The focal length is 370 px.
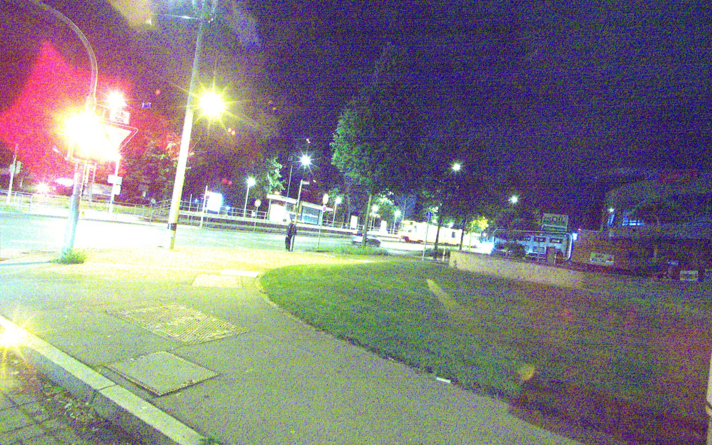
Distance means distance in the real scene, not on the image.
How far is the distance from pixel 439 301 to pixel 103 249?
38.9 feet

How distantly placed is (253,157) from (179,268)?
1910 inches

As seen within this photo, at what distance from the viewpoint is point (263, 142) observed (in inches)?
2245

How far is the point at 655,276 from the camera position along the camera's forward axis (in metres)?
10.7

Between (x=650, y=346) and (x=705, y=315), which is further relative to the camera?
(x=705, y=315)

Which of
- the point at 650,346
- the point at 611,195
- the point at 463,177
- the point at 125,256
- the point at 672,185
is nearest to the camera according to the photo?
the point at 650,346

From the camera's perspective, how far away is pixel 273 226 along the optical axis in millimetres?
45241

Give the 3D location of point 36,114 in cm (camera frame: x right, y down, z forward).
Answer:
(-3696, -1310, 4209)

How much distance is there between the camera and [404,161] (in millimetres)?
23005

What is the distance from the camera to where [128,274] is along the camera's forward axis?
7647 mm

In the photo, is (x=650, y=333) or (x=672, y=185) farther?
(x=672, y=185)

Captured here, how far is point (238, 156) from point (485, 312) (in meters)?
56.5

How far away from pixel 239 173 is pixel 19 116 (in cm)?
2435

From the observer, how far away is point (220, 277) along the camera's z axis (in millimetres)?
8405

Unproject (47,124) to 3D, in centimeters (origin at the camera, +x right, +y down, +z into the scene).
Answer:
(-3588, -1201, 4233)

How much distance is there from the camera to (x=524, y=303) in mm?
5983

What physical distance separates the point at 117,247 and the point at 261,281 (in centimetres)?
813

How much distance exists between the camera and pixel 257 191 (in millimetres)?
56997

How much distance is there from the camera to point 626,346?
4.76 m

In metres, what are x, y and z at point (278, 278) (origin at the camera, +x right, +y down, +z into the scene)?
(-1.85, 1.03, 8.52)

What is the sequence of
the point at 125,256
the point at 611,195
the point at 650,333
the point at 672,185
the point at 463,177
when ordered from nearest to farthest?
1. the point at 650,333
2. the point at 125,256
3. the point at 463,177
4. the point at 672,185
5. the point at 611,195

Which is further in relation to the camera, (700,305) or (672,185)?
(672,185)

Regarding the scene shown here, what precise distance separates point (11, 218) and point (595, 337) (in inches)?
902
